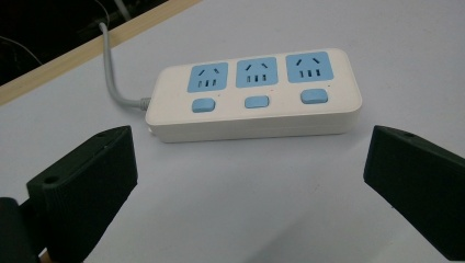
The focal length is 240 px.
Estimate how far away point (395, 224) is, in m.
0.144
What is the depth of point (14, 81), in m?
0.369
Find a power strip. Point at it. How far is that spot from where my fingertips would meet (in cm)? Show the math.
Where the fingertips would meet: pixel (254, 145), depth ≈ 11.2 cm
Power strip: pixel (278, 95), depth ≈ 18.2 cm
Forward = object depth − fingertip depth = 18.2 − 11.2 = 7.0 cm
Right of the fingertips ≈ 2.5 cm
Down from the fingertips ≈ -3.4 cm
Distance = √(forward² + right² + down²) = √(7.0² + 2.5² + (-3.4)²) = 8.2 cm
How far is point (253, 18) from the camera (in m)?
0.301
